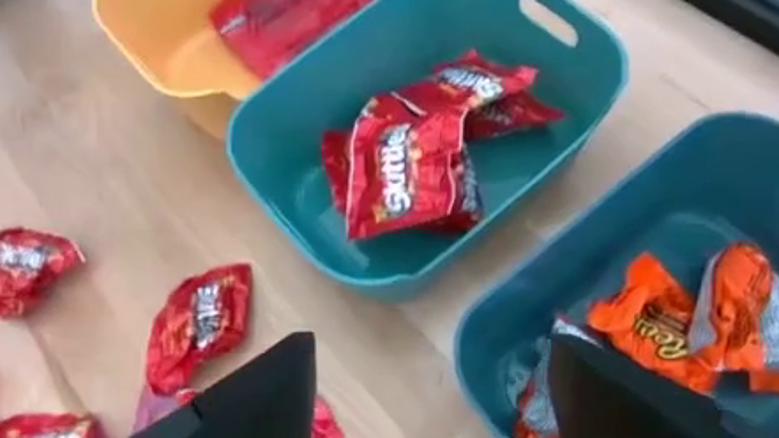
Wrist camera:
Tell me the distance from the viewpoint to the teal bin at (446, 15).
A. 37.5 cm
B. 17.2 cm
A
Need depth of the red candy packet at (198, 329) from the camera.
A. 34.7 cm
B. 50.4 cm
A
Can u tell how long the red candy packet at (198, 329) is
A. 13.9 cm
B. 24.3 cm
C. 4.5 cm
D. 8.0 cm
D
